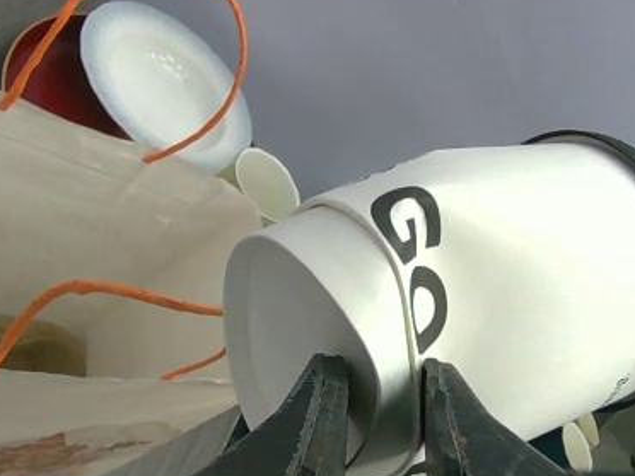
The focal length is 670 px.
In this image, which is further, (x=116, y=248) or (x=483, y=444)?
(x=116, y=248)

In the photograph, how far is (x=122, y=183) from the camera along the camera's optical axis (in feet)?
1.262

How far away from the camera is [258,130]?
911mm

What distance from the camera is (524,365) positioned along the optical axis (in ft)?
0.510

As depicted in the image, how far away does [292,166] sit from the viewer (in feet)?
3.053

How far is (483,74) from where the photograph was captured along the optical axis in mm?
783

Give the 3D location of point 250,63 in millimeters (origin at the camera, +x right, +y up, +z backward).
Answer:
(-81, 214, -857)

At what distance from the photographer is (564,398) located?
0.164 meters

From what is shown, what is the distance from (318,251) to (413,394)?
36 mm

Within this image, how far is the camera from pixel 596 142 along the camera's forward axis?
194 mm

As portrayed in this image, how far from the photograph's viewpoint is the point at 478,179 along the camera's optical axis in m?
0.162

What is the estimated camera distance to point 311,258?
0.139 metres

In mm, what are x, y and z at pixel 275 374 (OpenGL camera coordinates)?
(-10, -33, -161)

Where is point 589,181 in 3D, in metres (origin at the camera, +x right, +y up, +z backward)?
(0.074, 0.015, -0.176)

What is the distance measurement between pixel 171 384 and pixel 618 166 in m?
0.225

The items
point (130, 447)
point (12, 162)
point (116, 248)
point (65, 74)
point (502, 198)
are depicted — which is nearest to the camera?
point (502, 198)

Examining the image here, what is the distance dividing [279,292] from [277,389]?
2.7 cm

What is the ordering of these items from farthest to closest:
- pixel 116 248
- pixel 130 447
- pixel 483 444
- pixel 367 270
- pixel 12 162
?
pixel 116 248 → pixel 130 447 → pixel 12 162 → pixel 367 270 → pixel 483 444

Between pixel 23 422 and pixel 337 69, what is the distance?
0.615m

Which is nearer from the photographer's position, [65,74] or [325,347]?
[325,347]

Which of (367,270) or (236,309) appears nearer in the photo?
(367,270)

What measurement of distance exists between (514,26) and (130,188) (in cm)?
52.1

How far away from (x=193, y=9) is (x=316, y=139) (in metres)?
0.212
